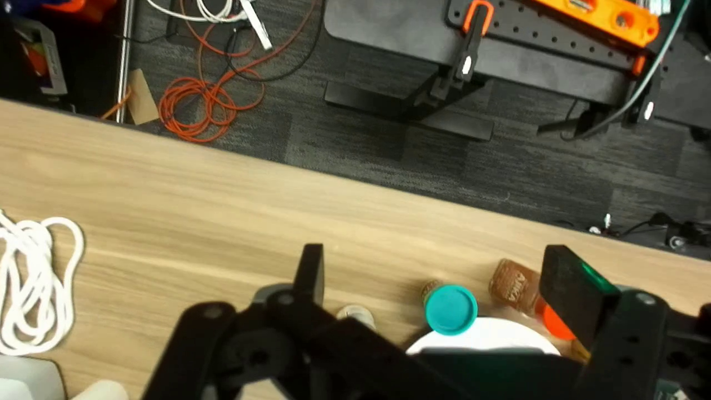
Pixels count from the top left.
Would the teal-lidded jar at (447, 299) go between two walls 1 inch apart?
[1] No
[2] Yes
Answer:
1
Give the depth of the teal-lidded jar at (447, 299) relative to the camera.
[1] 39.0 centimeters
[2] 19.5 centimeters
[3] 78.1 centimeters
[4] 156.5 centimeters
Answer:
1
